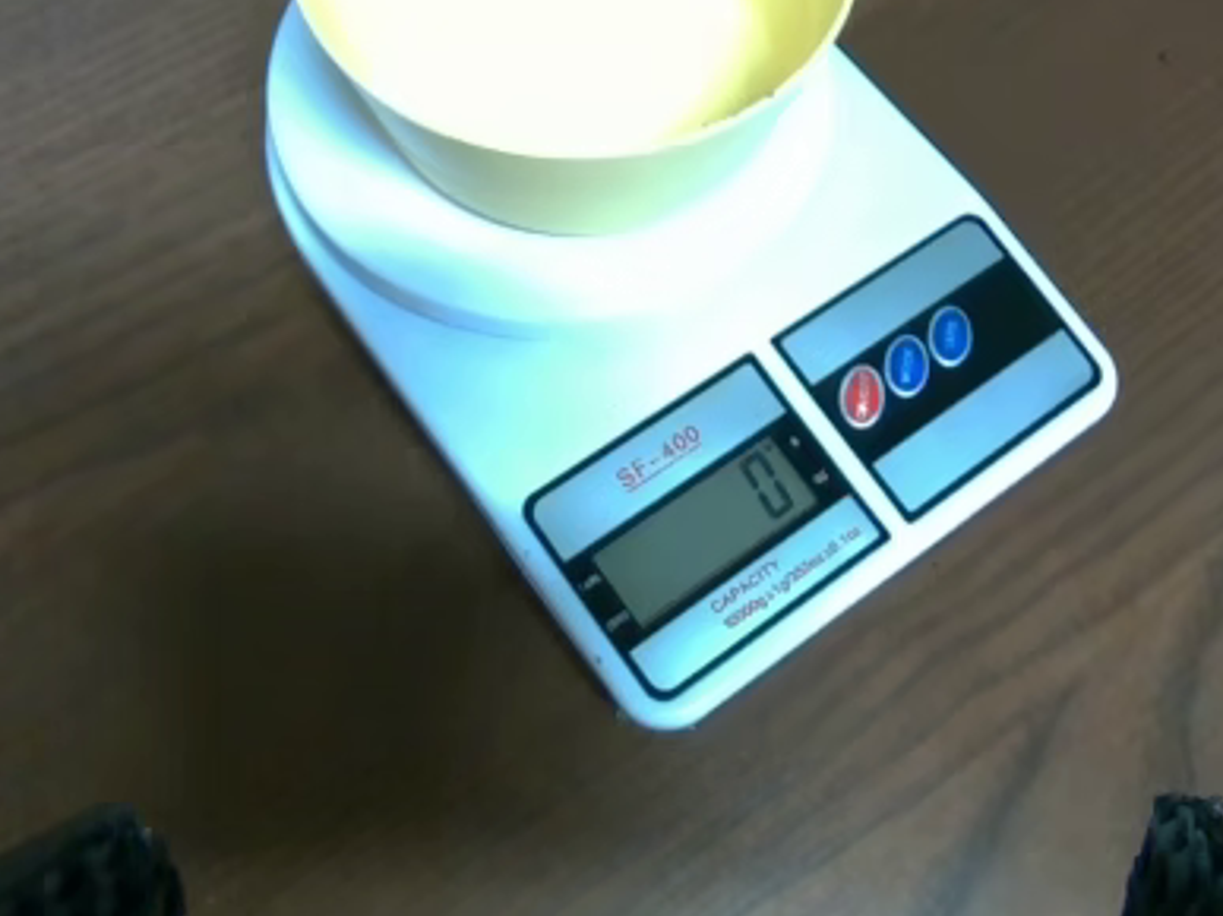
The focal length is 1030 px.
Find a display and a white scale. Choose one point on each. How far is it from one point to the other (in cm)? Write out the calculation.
Display: at (747, 500), depth: about 23.9 cm
White scale: at (731, 396), depth: about 24.4 cm
Gap in the image plane: about 2.5 cm
Depth gap = 24.4 - 23.9 = 0.5 cm
Total distance = sqrt(gap in the image plane^2 + depth gap^2) = sqrt(2.5^2 + 0.5^2) = 2.5 cm
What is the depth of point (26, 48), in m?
0.296
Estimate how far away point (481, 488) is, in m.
0.233
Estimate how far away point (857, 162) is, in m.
0.267
